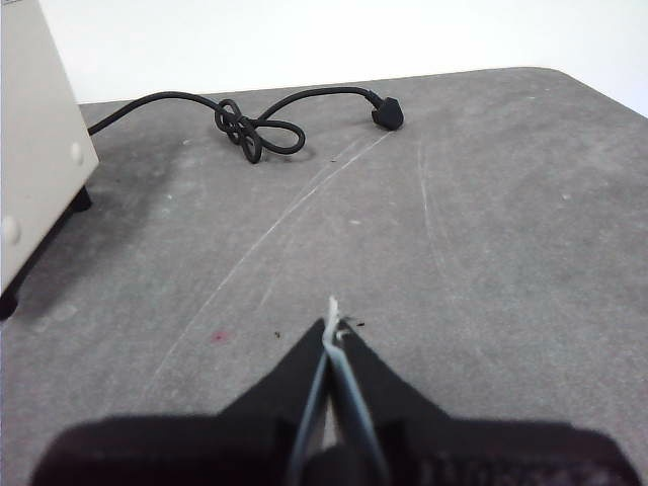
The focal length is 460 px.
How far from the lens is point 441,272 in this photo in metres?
0.324

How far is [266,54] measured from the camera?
0.690 meters

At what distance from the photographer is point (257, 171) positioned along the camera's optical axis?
18.88 inches

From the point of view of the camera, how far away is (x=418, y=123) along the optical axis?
1.849 feet

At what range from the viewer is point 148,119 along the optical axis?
0.624 meters

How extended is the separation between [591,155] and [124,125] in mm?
563

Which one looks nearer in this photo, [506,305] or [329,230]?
[506,305]

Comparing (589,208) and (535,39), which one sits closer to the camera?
(589,208)

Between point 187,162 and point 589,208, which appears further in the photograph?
point 187,162

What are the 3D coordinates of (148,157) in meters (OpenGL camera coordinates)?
(-0.210, 0.096, -0.524)

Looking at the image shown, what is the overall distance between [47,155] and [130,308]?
14.6 centimetres

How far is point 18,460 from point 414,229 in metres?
0.292

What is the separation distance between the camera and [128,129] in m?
0.597

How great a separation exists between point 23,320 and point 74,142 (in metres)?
0.170

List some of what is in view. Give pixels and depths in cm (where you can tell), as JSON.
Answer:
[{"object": "table", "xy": [486, 224], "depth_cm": 37.1}, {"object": "cord", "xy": [248, 126]}]

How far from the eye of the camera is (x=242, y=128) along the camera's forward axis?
51.0 centimetres

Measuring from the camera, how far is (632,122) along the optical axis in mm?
524

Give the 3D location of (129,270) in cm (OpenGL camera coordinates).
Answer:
(-15.4, -2.2, -34.7)
